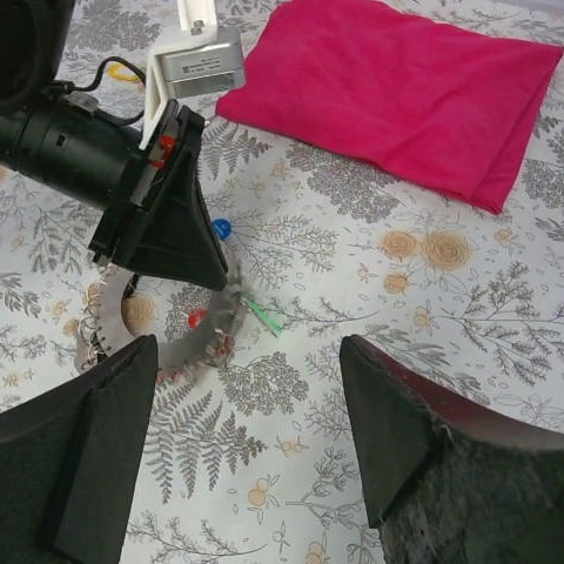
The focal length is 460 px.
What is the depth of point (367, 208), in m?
0.436
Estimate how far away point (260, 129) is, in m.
0.495
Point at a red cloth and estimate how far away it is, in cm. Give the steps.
Pixel: (429, 100)
Endpoints: (261, 36), (531, 131)
Size in the image = sqrt((531 - 261)^2 + (131 - 36)^2) = 286 px
Actual size: about 30.7 cm
Depth = focal length * actual size / size in the image = 460 * 30.7 / 286 = 49.4 cm
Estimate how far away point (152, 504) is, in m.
0.354
